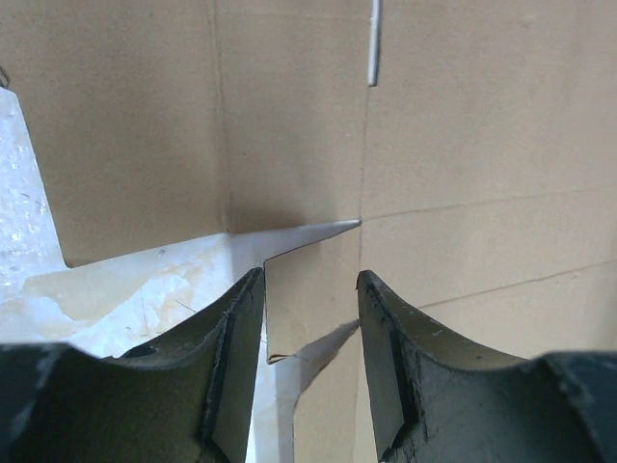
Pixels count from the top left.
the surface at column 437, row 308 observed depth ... 9 inches
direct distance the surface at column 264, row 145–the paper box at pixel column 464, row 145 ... 4 inches
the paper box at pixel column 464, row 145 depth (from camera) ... 7 inches
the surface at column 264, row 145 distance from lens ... 6 inches
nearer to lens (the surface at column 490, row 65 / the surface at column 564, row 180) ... the surface at column 490, row 65
